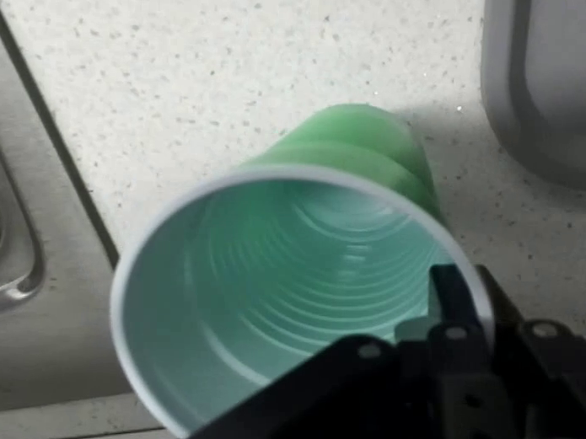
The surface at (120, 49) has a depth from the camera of 11.2in.
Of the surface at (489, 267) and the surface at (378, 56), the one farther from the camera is the surface at (489, 267).
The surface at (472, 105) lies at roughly 10.8in from the camera.
